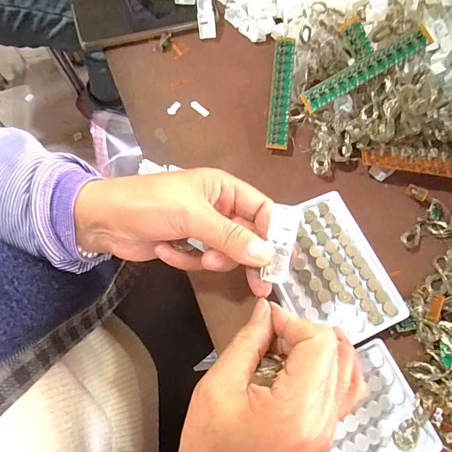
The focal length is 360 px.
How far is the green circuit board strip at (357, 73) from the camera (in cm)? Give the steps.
Opposite edges: (301, 98), (424, 28)
Real size: about 13.7 cm
Apparent size = sqrt((424 - 301)^2 + (98 - 28)^2) = 142 px
Depth = focal length * real size / apparent size = 360 * 13.7 / 142 = 34.7 cm
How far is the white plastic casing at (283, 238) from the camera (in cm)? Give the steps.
Opposite edges: (288, 205), (272, 283)
Real size: about 5.5 cm
Apparent size = sqrt((288 - 272)^2 + (283 - 205)^2) = 80 px
Depth = focal length * real size / apparent size = 360 * 5.5 / 80 = 24.8 cm
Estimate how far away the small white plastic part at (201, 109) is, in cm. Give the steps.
Opposite edges: (191, 102), (208, 115)
Real size: about 2.4 cm
Apparent size = sqrt((208 - 191)^2 + (115 - 102)^2) = 21 px
Depth = focal length * real size / apparent size = 360 * 2.4 / 21 = 41.1 cm
